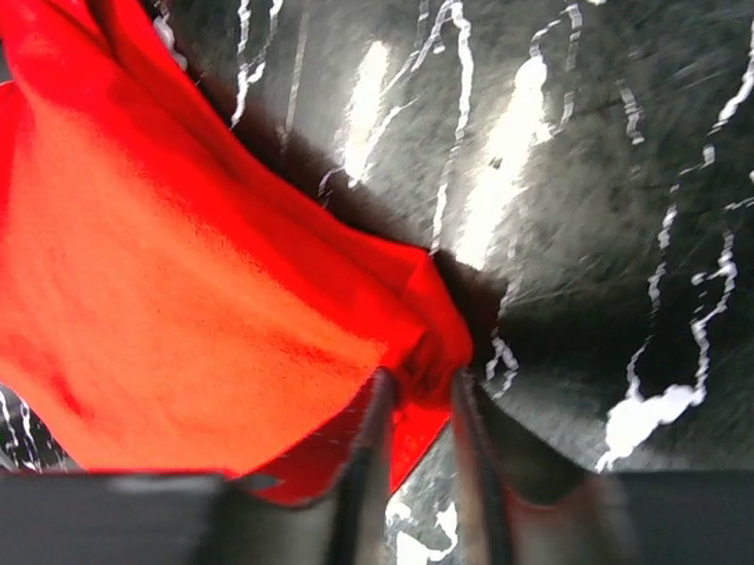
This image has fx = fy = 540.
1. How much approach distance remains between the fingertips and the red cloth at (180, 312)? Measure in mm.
It's 45 mm.
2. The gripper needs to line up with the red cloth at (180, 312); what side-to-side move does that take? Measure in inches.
It comes to 3.5 in to the left.
